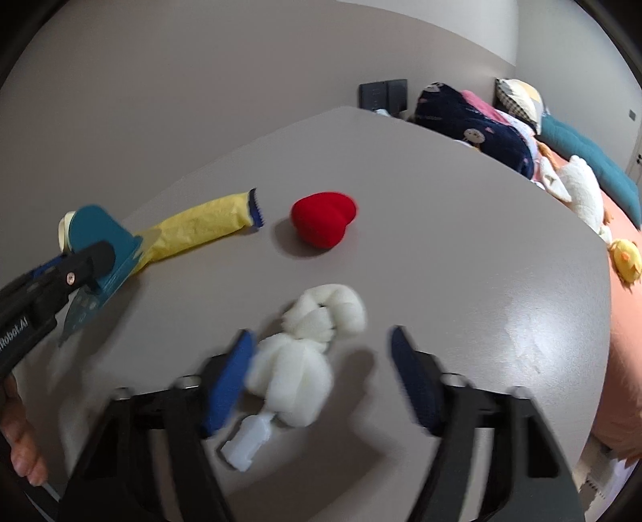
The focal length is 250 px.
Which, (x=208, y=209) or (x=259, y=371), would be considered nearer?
(x=259, y=371)

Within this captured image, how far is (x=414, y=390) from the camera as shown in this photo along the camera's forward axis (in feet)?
0.26

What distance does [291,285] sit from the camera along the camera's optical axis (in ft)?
0.52

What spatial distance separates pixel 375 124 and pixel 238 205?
0.26 meters

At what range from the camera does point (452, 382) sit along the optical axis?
7.2 cm

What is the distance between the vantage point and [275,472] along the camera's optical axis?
91mm

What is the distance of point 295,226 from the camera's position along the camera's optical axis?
17.2cm

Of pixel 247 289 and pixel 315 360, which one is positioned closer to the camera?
pixel 315 360

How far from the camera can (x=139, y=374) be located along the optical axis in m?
0.12

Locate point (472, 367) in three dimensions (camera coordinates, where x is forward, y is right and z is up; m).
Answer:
(0.114, 0.086, -0.055)

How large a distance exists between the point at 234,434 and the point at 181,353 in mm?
62

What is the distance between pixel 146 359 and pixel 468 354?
205 mm

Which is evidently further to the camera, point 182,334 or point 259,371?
point 182,334

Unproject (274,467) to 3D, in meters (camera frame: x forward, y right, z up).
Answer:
(0.093, -0.024, -0.099)

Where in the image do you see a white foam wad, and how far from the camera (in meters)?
(305, 361), 0.103 meters

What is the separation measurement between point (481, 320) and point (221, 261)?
0.19 metres

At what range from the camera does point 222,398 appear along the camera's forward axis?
0.07 m

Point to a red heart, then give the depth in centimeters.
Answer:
(323, 219), 16.0 centimeters

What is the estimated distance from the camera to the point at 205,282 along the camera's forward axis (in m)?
0.16
